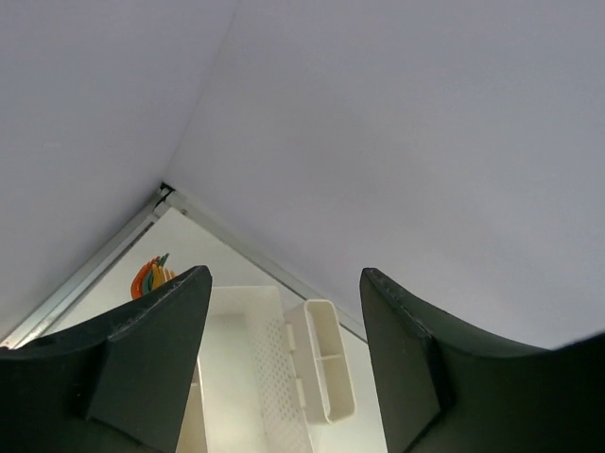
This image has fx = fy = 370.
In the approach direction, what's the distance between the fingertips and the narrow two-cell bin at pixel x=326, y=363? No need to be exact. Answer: I'd say 6 centimetres.
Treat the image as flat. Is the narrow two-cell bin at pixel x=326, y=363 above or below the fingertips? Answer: In the image, the narrow two-cell bin at pixel x=326, y=363 is below the fingertips.
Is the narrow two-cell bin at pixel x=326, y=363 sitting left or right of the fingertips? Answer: Pretty sure it's right.
